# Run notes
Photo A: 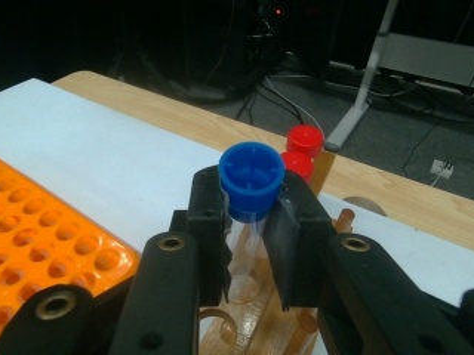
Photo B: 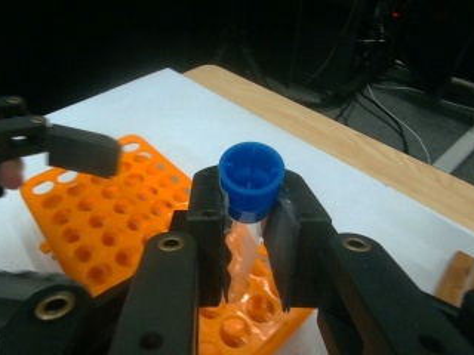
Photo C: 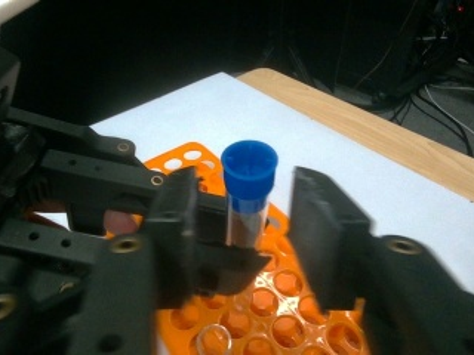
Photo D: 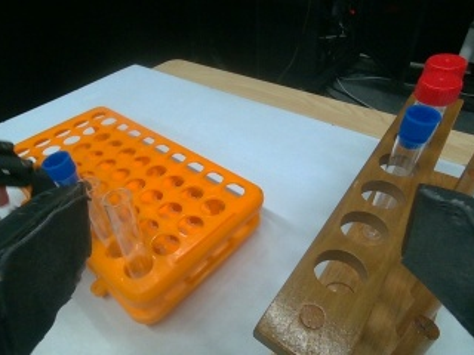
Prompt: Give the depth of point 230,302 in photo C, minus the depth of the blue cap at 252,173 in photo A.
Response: 0.12 meters

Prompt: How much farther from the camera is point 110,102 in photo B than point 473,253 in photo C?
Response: 0.18 meters

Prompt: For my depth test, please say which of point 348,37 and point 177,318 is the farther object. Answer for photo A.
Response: Point 348,37

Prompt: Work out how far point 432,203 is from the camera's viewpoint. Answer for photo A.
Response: Approx. 0.37 meters

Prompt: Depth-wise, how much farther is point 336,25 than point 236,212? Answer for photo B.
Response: Approx. 1.25 meters

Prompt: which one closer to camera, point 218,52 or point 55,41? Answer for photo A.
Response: Point 55,41

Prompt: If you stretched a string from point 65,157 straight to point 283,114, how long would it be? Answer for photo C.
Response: Approx. 0.36 meters

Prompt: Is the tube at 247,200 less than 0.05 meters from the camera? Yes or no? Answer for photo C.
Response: No

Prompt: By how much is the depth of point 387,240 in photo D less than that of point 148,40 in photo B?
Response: 1.03 meters

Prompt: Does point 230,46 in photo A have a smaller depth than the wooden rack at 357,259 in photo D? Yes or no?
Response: No

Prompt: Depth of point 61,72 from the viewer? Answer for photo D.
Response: Approx. 1.00 meters

